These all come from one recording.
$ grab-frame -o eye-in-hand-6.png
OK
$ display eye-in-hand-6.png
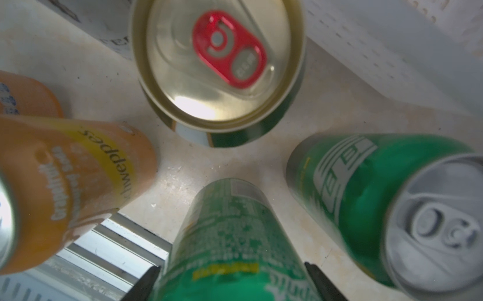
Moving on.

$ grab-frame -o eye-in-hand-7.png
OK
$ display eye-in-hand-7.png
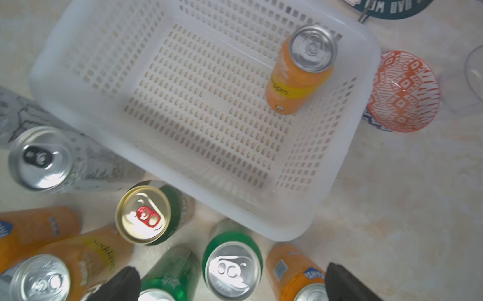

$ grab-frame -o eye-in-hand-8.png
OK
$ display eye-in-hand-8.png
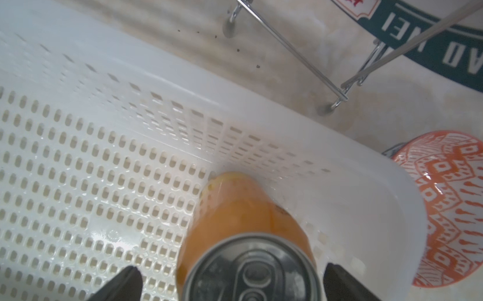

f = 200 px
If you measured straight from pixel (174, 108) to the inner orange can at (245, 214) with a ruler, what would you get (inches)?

About 2.5 in.

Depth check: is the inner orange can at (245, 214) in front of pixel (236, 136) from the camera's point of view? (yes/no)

Yes.

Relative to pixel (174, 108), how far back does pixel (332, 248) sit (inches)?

About 1.1 in.

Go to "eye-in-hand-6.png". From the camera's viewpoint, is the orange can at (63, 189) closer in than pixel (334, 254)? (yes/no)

Yes.

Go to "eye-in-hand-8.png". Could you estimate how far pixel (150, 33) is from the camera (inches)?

About 7.0 in.

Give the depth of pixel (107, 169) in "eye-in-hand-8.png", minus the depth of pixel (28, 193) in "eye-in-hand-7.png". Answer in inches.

-4.4 in.

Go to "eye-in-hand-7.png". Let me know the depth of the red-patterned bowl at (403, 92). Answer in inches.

About 13.1 in.

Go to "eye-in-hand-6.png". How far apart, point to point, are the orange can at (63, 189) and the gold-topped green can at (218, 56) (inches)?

About 3.2 in.

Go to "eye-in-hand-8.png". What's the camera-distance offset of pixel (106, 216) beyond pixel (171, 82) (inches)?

About 3.5 in.

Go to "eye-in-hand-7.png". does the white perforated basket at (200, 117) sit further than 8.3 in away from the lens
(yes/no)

Yes.

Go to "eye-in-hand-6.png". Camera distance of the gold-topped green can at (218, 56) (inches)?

About 2.4 in.

